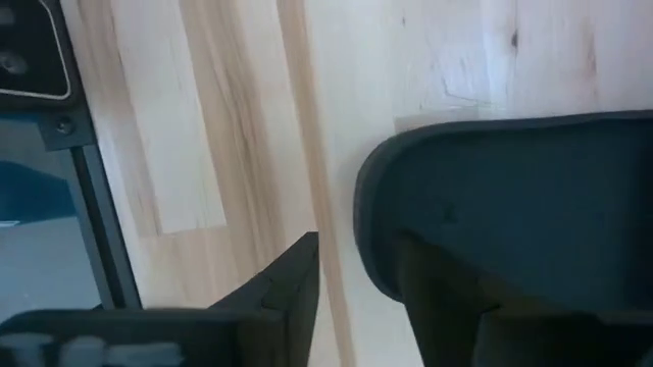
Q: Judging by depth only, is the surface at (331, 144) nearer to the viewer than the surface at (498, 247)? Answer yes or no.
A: no
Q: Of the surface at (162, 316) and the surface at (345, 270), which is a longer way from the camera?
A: the surface at (345, 270)
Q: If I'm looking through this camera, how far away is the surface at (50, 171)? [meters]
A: 0.169 metres
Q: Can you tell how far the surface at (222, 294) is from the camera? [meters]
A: 0.173 metres
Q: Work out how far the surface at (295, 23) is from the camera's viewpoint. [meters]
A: 0.151 metres
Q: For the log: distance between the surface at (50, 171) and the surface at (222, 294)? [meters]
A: 0.109 metres
